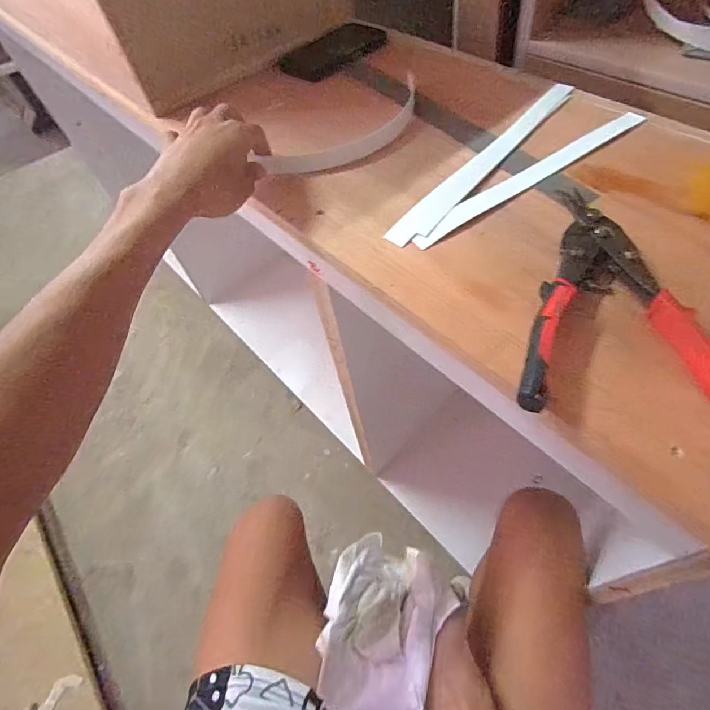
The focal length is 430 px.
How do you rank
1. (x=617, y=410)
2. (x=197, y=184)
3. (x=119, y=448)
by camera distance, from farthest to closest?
(x=119, y=448) > (x=197, y=184) > (x=617, y=410)

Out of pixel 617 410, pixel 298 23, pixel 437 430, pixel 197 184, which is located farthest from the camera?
pixel 437 430

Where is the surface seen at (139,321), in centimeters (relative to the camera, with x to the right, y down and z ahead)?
(-67.7, -12.3, 145.4)

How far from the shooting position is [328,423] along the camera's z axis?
1267mm

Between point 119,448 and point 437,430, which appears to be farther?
point 119,448

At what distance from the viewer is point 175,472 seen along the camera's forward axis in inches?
50.72

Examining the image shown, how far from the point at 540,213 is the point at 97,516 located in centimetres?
133.2

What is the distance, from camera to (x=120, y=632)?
1.136 metres

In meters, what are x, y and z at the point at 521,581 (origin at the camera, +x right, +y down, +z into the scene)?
(0.194, 0.253, 0.525)

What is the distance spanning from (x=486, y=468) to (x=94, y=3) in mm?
1093

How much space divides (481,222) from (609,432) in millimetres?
209

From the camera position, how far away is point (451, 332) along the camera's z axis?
332 mm

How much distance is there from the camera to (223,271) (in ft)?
5.564

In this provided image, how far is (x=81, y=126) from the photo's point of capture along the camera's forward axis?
149.1 cm

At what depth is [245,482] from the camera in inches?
48.27

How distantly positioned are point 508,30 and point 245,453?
116.0 centimetres

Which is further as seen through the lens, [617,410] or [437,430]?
[437,430]

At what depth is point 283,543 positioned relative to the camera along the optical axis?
27.89 inches

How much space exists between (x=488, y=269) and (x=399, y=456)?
0.870m

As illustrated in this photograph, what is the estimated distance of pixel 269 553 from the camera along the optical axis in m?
0.696

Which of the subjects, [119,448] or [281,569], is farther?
[119,448]

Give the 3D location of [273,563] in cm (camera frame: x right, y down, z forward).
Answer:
(-11.1, 29.0, 68.6)

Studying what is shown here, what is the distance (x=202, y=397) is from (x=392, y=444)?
592 millimetres
